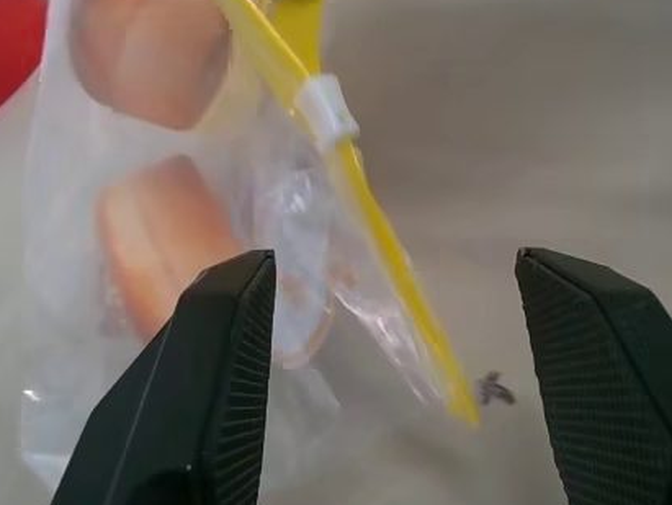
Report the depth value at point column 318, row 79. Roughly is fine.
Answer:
about 0.09 meters
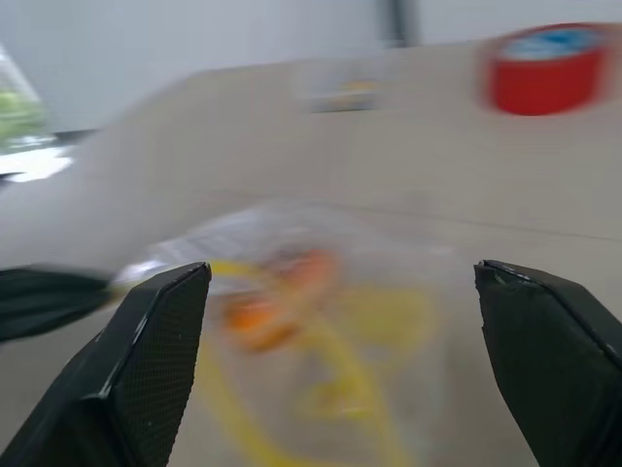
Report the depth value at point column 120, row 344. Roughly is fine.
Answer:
about 0.06 meters
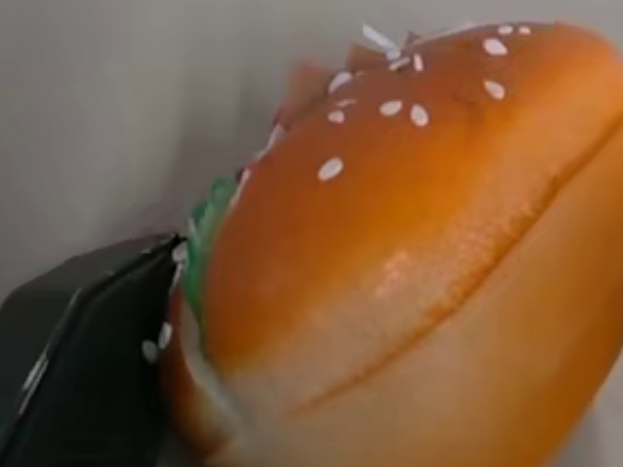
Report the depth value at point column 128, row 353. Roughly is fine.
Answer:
about 0.08 meters
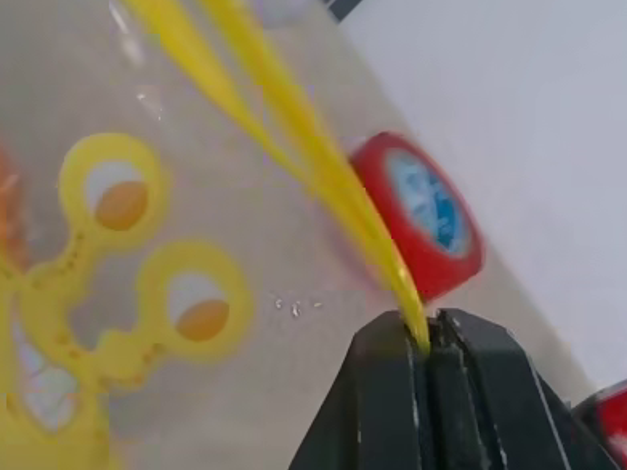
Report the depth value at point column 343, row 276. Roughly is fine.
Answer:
about 0.36 meters
